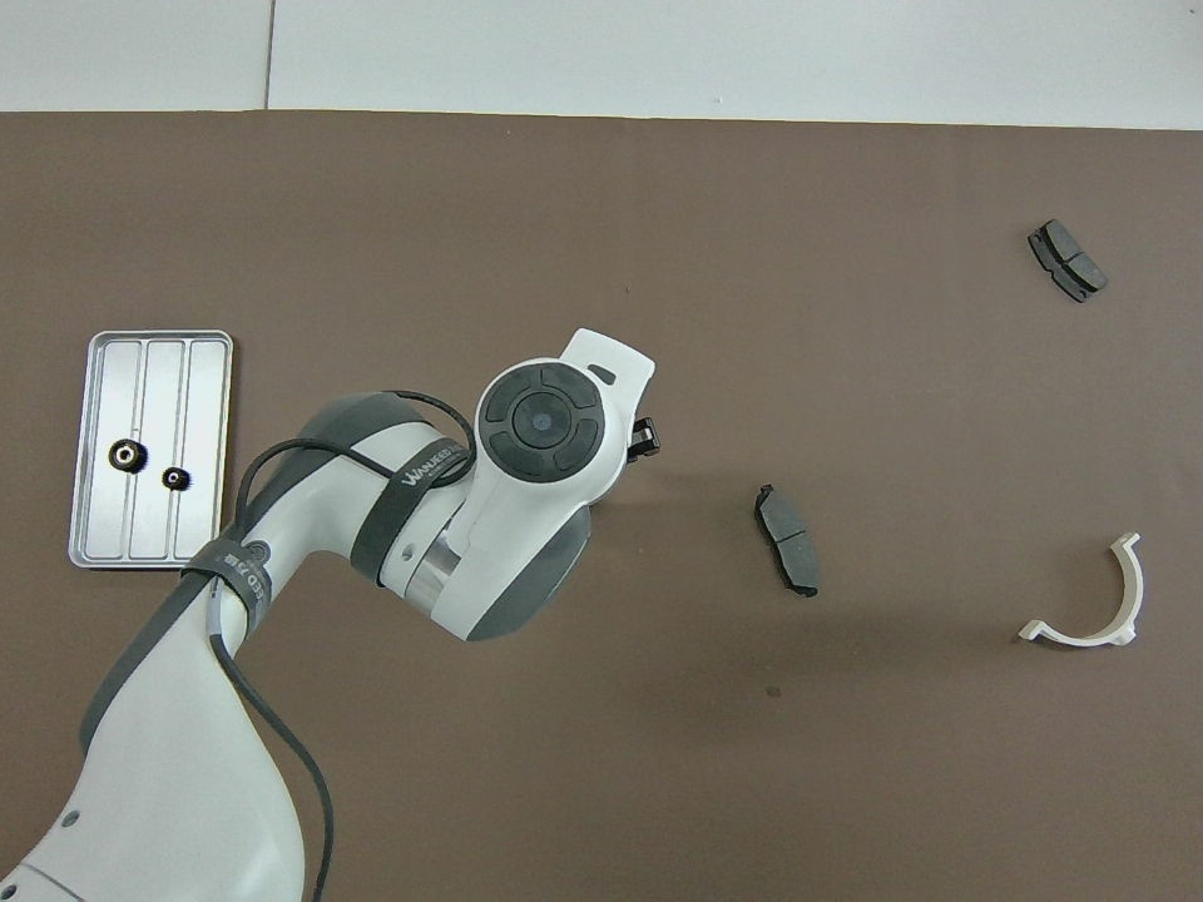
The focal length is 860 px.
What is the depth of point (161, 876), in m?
0.343
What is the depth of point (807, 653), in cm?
85.5
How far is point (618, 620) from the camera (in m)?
0.857
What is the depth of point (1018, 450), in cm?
88.7
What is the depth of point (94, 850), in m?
0.345
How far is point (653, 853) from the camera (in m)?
0.826
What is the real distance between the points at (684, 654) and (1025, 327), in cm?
49.1
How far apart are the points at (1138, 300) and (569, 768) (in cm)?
75.9
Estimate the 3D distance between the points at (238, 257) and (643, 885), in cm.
75.4
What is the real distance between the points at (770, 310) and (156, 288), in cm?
64.1
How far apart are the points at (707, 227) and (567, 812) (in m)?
0.613
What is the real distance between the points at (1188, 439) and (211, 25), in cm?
113.3
